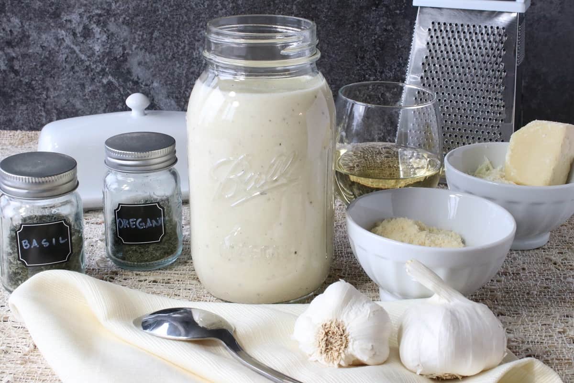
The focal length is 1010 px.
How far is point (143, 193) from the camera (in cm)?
67.2
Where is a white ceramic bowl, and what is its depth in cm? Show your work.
Location: (443, 261)
Endpoints: (349, 237), (511, 241)
Apparent size = sqrt((511 - 349)^2 + (241 - 237)^2) = 162 px
Real size: about 9.9 cm
Depth = focal length * real size / apparent size = 1010 * 9.9 / 162 = 61.7 cm
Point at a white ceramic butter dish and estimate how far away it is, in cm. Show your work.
Location: (108, 126)
Endpoints: (38, 149), (184, 129)
Apparent size = sqrt((184 - 38)^2 + (149 - 129)^2) = 147 px
Real size: about 11.4 cm
Depth = focal length * real size / apparent size = 1010 * 11.4 / 147 = 78.3 cm
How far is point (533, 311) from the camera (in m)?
0.63
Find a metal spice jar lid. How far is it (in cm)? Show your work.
Location: (140, 152)
Endpoints: (105, 153), (175, 150)
Apparent size = sqrt((175 - 105)^2 + (153 - 150)^2) = 70 px
Real size: about 4.5 cm
Depth = focal length * real size / apparent size = 1010 * 4.5 / 70 = 64.9 cm
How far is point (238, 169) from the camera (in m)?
0.60
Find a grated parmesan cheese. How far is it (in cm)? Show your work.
Location: (416, 233)
Endpoints: (375, 225), (462, 242)
Apparent size = sqrt((462 - 375)^2 + (242 - 225)^2) = 89 px
Real size: about 5.6 cm
Depth = focal length * real size / apparent size = 1010 * 5.6 / 89 = 63.6 cm
